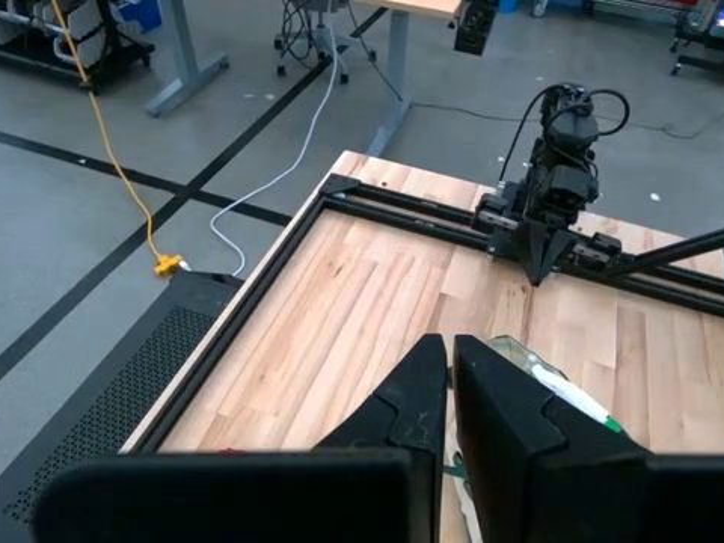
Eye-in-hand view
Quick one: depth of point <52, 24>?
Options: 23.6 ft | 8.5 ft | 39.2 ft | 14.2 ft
8.5 ft
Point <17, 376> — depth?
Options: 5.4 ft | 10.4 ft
5.4 ft
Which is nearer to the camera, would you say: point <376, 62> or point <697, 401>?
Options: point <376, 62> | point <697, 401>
point <697, 401>
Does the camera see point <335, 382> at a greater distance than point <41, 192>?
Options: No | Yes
No
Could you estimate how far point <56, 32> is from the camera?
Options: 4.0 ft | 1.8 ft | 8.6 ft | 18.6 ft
8.6 ft
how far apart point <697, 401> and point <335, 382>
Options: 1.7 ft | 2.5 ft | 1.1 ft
1.7 ft
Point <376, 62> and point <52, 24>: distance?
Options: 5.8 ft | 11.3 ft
5.8 ft
